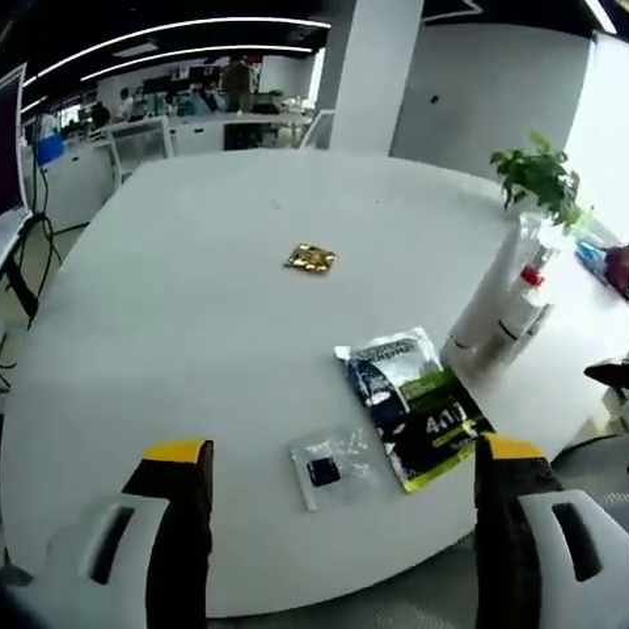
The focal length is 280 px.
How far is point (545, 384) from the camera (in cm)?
29.6
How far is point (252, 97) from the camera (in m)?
2.386
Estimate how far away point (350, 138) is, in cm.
245.6
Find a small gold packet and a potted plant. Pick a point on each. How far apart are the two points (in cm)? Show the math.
Small gold packet: at (309, 258), depth ≈ 40.0 cm
Potted plant: at (536, 173), depth ≈ 67.8 cm
Difference in the image plane ≈ 82.4 cm
Depth difference = 67.8 − 40.0 = 27.8 cm
Total distance = √(difference in the image plane² + depth difference²) = √(82.4² + 27.8²) = 87.0 cm
